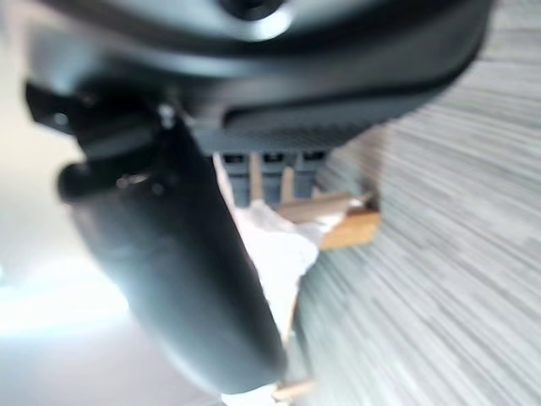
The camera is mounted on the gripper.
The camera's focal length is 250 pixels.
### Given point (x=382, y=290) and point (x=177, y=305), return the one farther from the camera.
Point (x=382, y=290).

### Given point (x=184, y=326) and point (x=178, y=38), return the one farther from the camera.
Point (x=184, y=326).

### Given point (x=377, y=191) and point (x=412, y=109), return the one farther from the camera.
Point (x=377, y=191).

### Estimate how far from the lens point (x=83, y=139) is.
5.2 centimetres.

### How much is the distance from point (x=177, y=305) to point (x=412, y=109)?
7.8 centimetres.

